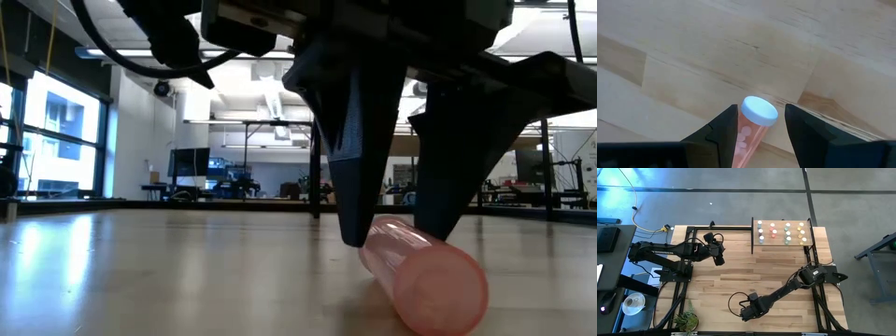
Say the depth of the point at (627, 133). I need it in meters. No need to be exact.
=> 0.15 m
The point at (800, 9) further away than the point at (698, 66)?
=> No
What is the distance between the pink medicine bottle at pixel (753, 126) and the point at (751, 37), measured point to point? I need it in meters. No need to be exact.
=> 0.07 m
